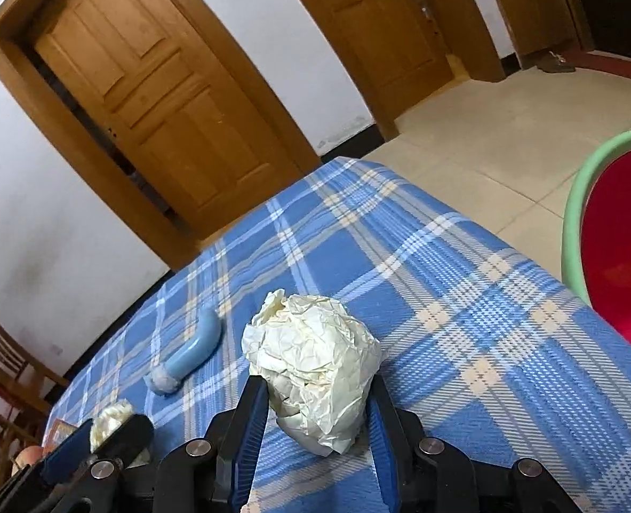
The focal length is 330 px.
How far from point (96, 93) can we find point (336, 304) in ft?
6.784

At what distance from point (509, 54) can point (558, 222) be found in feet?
5.126

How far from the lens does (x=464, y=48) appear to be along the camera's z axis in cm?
169.0

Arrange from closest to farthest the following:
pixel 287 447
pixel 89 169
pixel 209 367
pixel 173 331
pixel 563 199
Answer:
pixel 287 447, pixel 209 367, pixel 173 331, pixel 563 199, pixel 89 169

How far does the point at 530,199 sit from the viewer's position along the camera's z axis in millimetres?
885

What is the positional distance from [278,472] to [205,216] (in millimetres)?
1995

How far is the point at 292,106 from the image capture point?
4.842 ft

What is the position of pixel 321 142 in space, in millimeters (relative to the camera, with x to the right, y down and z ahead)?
(28, -579, 1603)

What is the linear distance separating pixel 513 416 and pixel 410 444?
51 mm

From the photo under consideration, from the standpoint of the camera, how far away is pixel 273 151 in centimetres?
176.3

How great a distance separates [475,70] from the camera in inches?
68.88

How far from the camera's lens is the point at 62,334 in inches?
65.08

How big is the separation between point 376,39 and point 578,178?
1958 millimetres

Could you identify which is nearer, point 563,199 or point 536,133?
point 563,199

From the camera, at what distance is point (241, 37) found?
4.080 feet

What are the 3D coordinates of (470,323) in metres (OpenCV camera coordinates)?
(0.066, 0.027, 0.127)

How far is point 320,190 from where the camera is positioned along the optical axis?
0.297 meters

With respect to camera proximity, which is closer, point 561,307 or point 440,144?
point 561,307

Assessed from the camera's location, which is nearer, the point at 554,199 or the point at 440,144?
the point at 554,199

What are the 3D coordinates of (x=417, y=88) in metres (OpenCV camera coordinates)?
(0.647, -1.102, 1.872)

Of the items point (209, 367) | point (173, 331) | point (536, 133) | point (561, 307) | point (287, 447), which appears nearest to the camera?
point (561, 307)

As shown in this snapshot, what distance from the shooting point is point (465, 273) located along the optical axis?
0.147m

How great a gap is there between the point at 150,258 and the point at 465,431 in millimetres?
1815
